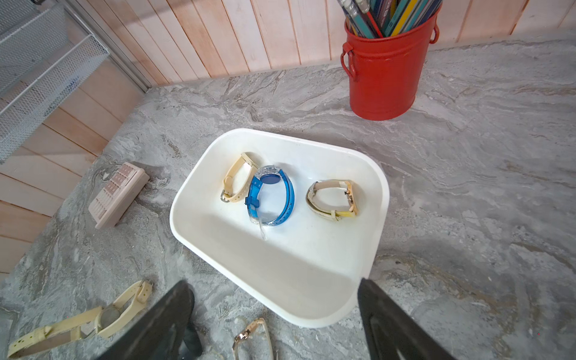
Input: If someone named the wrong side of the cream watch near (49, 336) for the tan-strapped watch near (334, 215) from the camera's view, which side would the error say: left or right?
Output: left
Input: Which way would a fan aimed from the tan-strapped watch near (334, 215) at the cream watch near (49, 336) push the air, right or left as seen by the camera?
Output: left
